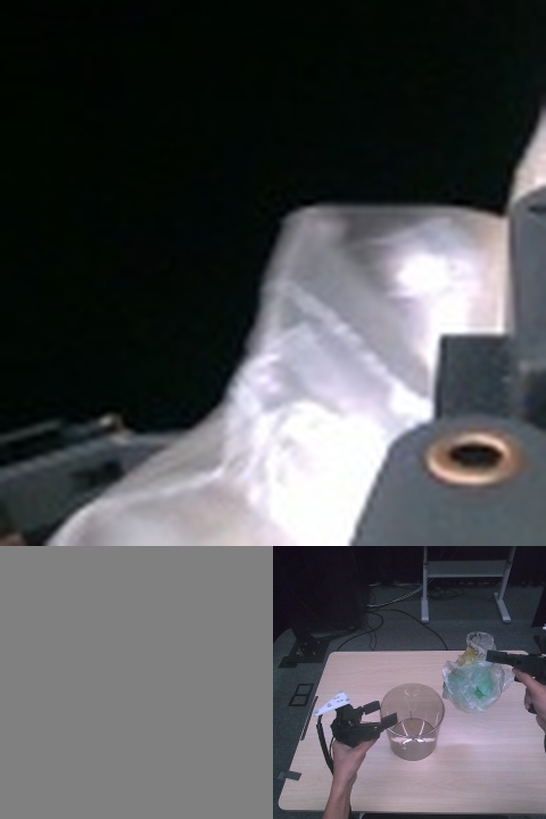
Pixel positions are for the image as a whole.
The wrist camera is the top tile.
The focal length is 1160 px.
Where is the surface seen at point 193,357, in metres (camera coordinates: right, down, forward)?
(-0.077, 0.088, 1.267)

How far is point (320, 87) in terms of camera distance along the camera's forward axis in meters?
1.249

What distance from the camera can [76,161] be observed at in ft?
3.867

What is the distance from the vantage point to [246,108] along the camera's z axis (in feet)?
4.019

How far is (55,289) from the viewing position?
120.3cm

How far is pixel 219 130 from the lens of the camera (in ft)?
4.009

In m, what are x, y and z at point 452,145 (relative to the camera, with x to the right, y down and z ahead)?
(0.211, -0.148, 1.324)

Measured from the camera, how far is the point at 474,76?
1.316 m

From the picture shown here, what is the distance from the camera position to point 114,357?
1238 mm

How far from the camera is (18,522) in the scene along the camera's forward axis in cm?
38.2

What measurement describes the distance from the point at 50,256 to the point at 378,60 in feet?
1.318

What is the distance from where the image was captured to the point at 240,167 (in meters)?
1.239

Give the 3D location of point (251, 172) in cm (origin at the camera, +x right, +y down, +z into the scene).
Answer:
(-1.8, -10.8, 124.5)

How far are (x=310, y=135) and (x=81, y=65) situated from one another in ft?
0.822
